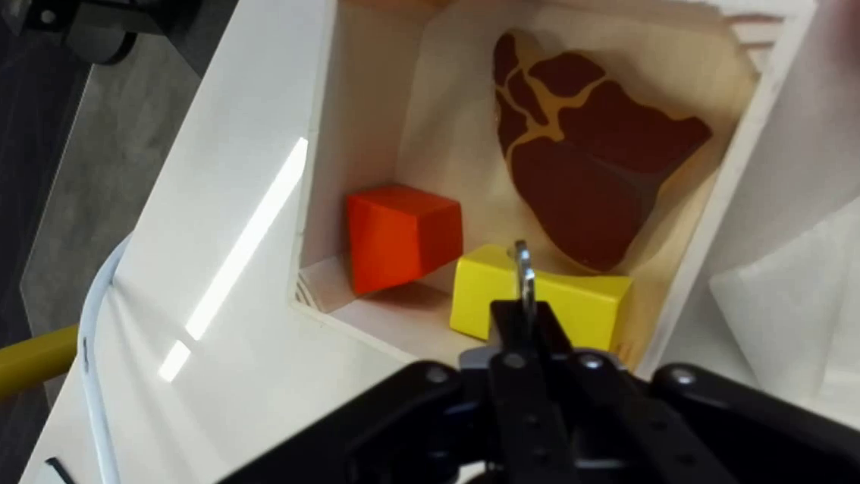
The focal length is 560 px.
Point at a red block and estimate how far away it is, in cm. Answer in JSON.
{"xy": [403, 221], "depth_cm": 20.8}
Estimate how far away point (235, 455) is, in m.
0.366
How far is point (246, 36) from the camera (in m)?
0.276
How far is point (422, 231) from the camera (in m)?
0.209
